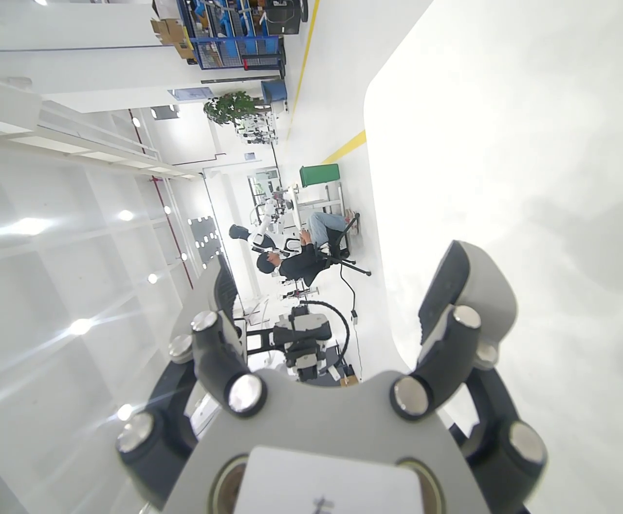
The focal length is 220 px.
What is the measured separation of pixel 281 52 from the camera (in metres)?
4.129

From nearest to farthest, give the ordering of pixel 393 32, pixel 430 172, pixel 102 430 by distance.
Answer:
pixel 430 172 → pixel 393 32 → pixel 102 430

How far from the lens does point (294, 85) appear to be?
399.2 cm

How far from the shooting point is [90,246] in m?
4.759

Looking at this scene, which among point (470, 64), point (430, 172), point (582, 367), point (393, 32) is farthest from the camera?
point (393, 32)

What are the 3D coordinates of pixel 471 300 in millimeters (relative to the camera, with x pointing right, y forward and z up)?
(48, 73, -20)

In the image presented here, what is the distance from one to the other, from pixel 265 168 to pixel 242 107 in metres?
2.145

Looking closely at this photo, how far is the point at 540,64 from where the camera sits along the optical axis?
0.164m

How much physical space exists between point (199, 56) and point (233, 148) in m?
2.908

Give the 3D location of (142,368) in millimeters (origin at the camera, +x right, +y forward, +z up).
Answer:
(-4645, 5377, -3165)

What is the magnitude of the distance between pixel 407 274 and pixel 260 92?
20.303ft

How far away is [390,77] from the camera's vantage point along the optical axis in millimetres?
335

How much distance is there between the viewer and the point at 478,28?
0.200m

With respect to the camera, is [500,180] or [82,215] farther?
[82,215]

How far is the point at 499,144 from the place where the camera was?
0.205m

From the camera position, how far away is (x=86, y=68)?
3.764 meters

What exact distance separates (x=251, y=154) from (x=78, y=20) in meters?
3.874

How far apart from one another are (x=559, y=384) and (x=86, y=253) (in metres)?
7.029

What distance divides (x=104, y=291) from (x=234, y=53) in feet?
18.820

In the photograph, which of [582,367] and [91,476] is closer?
[582,367]

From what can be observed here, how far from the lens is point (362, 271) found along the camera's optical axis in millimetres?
2398

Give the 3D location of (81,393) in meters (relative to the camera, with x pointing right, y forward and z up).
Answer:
(-4.802, 4.154, -2.945)

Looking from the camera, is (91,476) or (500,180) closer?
(500,180)
